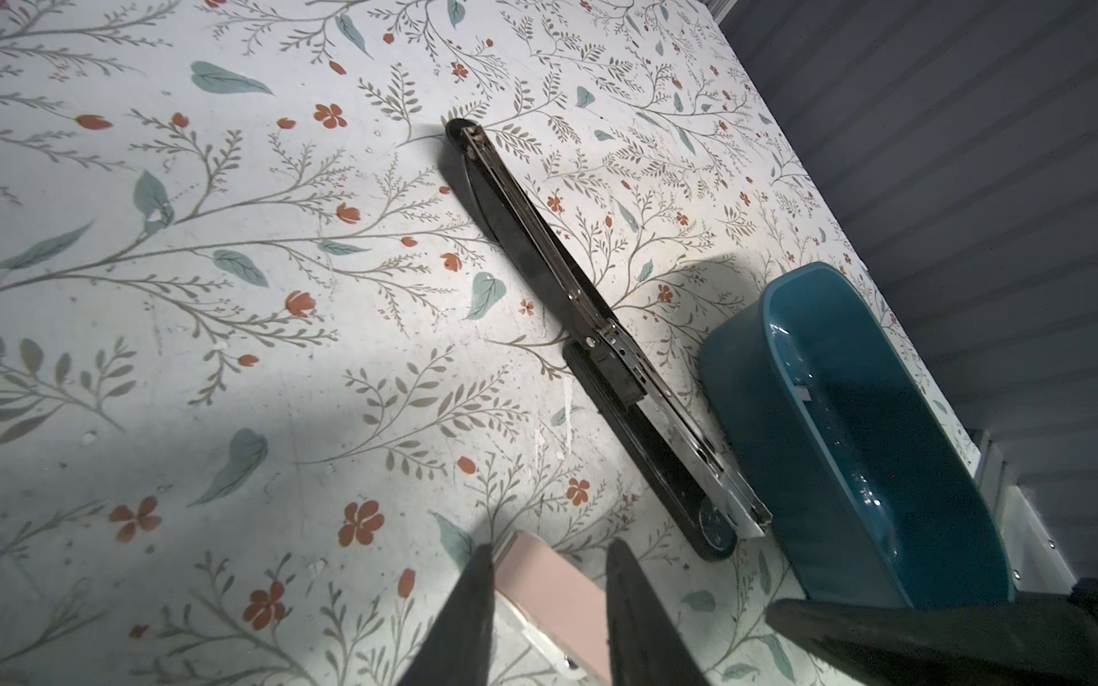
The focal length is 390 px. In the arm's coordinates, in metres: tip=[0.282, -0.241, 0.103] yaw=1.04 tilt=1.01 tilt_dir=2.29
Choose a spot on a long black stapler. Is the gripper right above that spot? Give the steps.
Long black stapler: at (599, 350)
Going straight down, the gripper lands at: (450, 561)
Error right in the picture ~ 0.070 m
Error up in the picture ~ 0.099 m
Picture right, in the arm's axes = (cos(yaw), sin(yaw)) = (cos(1.04), sin(1.04)) = (0.506, 0.862)
Picture up, in the arm's axes = (-sin(yaw), cos(yaw)) = (-0.862, 0.506)
Move = error right * picture right + error up * picture up = 0.070 * (0.506, 0.862) + 0.099 * (-0.862, 0.506) = (-0.050, 0.110) m
Goal = tip + move = (0.282, -0.241) + (-0.050, 0.110) = (0.232, -0.131) m
Length of the move = sqrt((-0.050)**2 + 0.110**2) = 0.121 m
Lined up (within 0.02 m)? 0.121 >= 0.02, so no
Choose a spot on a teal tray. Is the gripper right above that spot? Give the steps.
Teal tray: at (742, 403)
Going straight down, the gripper lands at: (450, 561)
Error right in the picture ~ 0.177 m
Error up in the picture ~ 0.083 m
Picture right, in the arm's axes = (cos(yaw), sin(yaw)) = (cos(1.04), sin(1.04)) = (0.506, 0.862)
Picture up, in the arm's axes = (-sin(yaw), cos(yaw)) = (-0.862, 0.506)
Move = error right * picture right + error up * picture up = 0.177 * (0.506, 0.862) + 0.083 * (-0.862, 0.506) = (0.018, 0.195) m
Goal = tip + move = (0.282, -0.241) + (0.018, 0.195) = (0.300, -0.046) m
Length of the move = sqrt(0.018**2 + 0.195**2) = 0.196 m
Lined up (within 0.02 m)? 0.196 >= 0.02, so no
